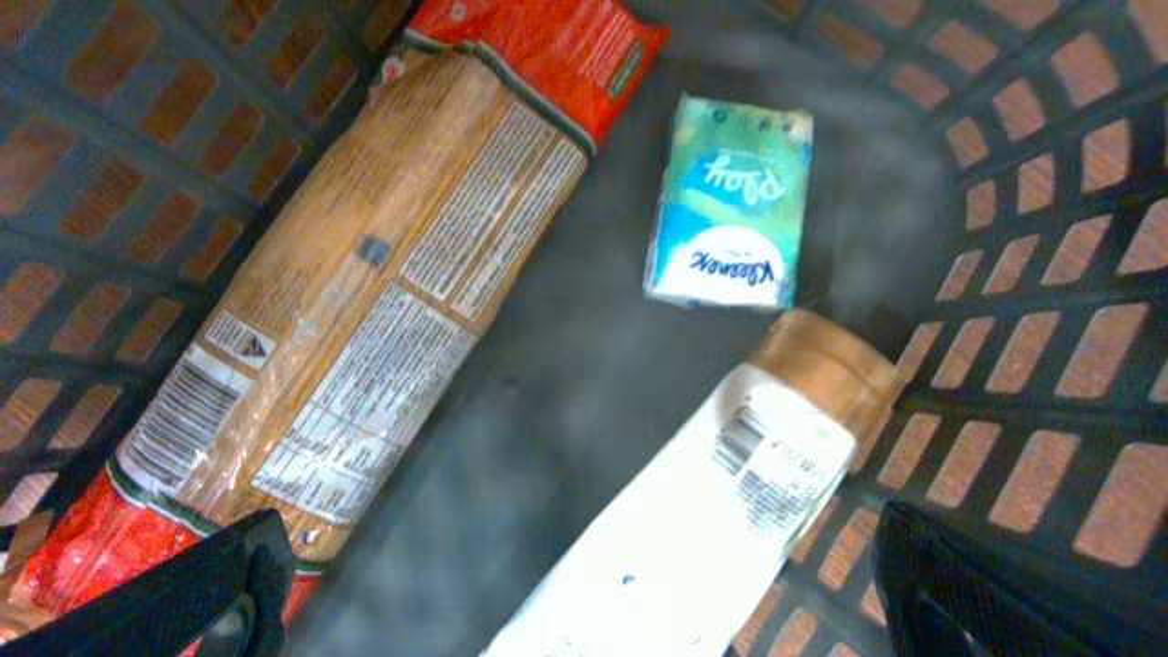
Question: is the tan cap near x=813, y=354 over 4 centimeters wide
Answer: no

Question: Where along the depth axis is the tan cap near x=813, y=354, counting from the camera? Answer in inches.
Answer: 7.8 inches

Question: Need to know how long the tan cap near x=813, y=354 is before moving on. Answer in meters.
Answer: 0.045 meters

